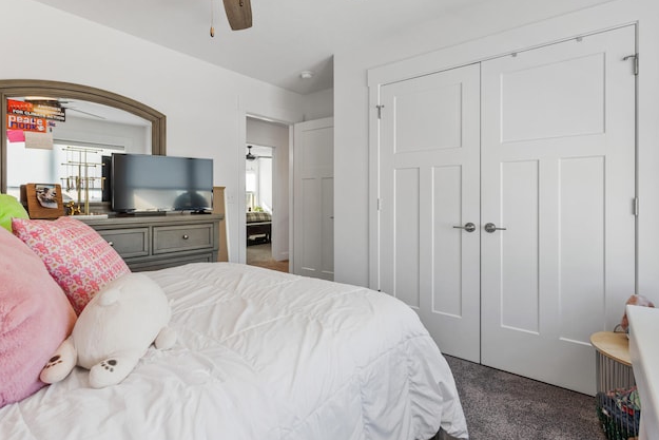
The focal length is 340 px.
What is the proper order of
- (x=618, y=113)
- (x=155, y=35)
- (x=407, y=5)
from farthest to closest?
(x=155, y=35) → (x=407, y=5) → (x=618, y=113)

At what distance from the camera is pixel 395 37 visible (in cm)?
280

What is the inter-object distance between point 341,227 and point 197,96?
1.94 metres

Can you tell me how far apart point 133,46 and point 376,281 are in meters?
2.92

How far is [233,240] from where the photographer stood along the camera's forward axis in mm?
3758

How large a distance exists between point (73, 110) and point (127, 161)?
0.51m

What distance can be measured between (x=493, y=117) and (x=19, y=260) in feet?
8.47

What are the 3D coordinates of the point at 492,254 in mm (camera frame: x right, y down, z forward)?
(1160, 247, 2397)

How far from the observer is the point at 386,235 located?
2.91m

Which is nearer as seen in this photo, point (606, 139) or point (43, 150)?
point (606, 139)

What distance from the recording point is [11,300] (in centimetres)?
68

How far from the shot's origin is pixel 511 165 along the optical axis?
2306 mm

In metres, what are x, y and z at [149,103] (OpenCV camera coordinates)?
(-1.61, -1.03, 2.98)

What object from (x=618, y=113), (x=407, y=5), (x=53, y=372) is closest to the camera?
(x=53, y=372)

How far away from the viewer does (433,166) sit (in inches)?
104

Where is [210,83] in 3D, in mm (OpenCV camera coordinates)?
(-1230, -1404, 3454)

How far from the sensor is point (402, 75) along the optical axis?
2.76 metres

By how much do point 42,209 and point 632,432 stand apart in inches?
142

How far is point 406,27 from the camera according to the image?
2.71m

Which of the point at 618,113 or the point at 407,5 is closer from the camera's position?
the point at 618,113

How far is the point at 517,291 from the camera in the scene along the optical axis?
7.56ft

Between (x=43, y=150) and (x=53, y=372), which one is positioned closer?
(x=53, y=372)

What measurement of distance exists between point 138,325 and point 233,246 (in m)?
2.96
